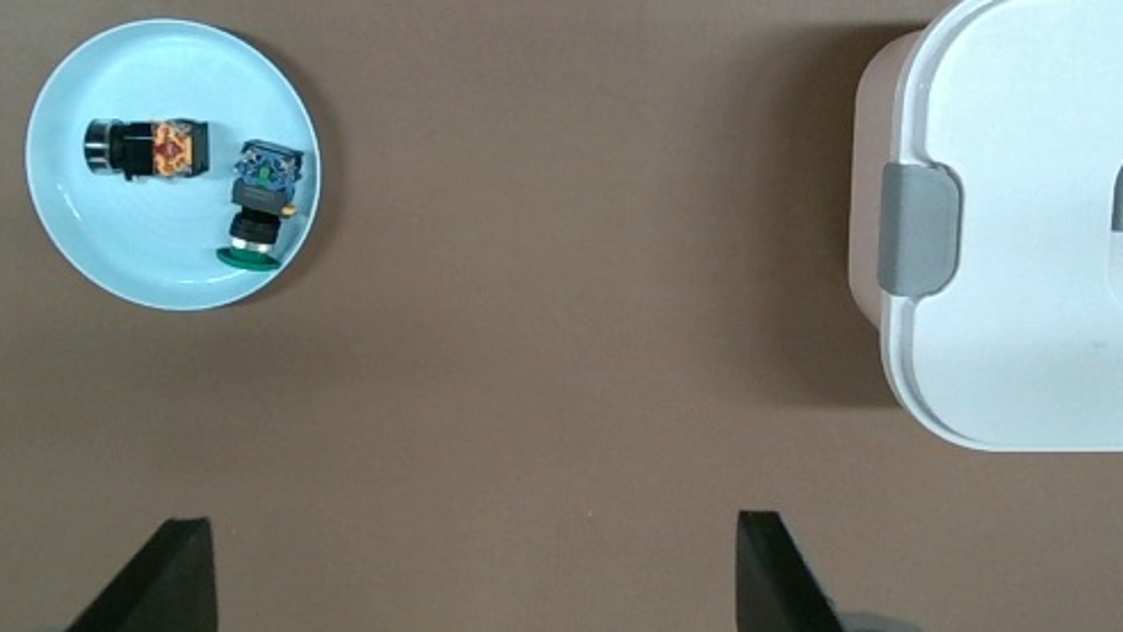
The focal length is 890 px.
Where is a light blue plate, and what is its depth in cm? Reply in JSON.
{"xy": [142, 238], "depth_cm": 57.9}
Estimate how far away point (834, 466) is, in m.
0.61
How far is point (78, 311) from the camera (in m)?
0.59
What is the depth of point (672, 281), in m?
0.59
